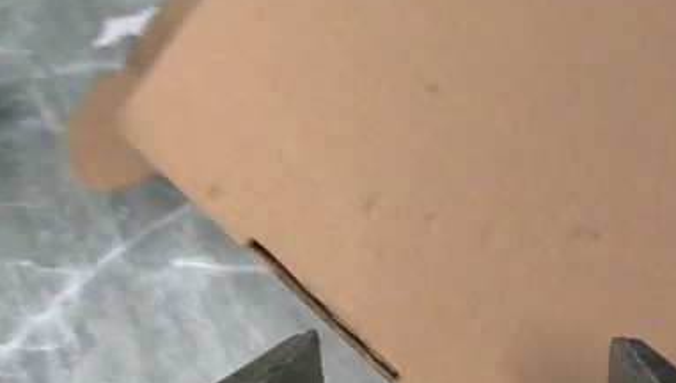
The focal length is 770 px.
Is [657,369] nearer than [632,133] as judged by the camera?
Yes

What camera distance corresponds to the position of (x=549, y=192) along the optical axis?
0.643ft

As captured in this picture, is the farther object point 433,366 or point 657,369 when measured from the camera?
point 433,366

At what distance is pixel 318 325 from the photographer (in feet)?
0.944

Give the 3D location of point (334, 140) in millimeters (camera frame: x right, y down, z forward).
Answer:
(0, -14, 223)

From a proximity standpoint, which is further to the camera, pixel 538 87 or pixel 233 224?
pixel 233 224

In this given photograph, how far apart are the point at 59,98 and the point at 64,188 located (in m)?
0.038

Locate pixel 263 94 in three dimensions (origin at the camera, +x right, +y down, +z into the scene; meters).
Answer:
(-0.020, -0.027, 0.234)

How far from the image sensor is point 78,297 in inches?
13.12

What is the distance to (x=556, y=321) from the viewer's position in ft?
0.627

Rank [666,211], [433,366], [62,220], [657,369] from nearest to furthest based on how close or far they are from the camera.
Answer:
[657,369] → [666,211] → [433,366] → [62,220]

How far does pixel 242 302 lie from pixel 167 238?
0.041 meters

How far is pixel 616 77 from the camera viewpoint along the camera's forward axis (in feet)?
0.630

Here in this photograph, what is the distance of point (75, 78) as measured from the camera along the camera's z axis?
346 mm

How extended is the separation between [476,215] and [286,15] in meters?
0.082

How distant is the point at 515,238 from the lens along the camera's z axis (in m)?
0.198

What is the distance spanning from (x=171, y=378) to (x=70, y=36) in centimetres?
14.7

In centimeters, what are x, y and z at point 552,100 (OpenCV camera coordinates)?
(5.6, -2.4, 19.8)

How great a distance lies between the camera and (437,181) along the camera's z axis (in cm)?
20.9

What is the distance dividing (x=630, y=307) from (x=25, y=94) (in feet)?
0.894

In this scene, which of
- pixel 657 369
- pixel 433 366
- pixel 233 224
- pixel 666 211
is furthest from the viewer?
pixel 233 224

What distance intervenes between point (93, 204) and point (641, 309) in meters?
0.231

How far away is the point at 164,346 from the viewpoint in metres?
0.314
